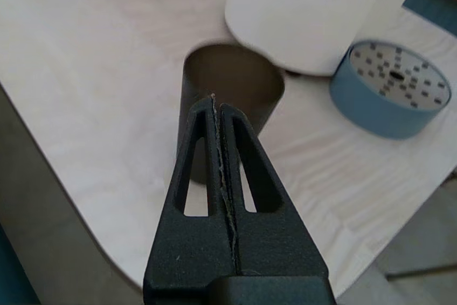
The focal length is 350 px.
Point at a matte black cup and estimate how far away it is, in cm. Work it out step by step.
Pixel: (230, 73)
Endpoints: (181, 95), (278, 101)
Span in the image = sqrt((278 - 181)^2 + (101 - 95)^2) = 97 px
Physical span ≈ 7.7 cm
Distance = focal length * physical span / span in the image = 350 * 7.7 / 97 = 27.8 cm
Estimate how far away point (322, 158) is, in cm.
37.8
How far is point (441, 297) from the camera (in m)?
1.150
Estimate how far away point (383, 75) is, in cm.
41.7
